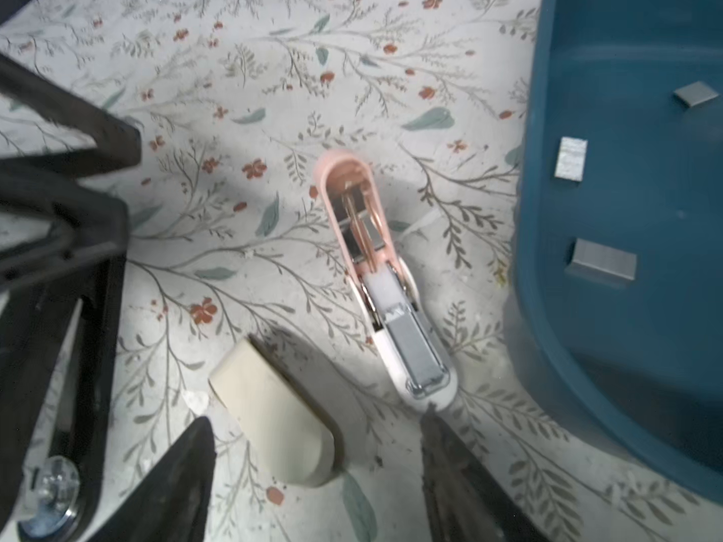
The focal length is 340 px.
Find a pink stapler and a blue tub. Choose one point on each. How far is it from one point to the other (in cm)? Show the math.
Pink stapler: pixel (418, 364), depth ≈ 14.5 cm
Blue tub: pixel (671, 366), depth ≈ 13.7 cm
Difference across the image ≈ 10.0 cm
Depth difference = 14.5 − 13.7 = 0.8 cm
Total distance = √(difference across the image² + depth difference²) = √(10.0² + 0.8²) = 10.0 cm
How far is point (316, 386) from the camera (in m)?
0.164
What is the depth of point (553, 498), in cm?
12.9
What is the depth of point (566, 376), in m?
0.090
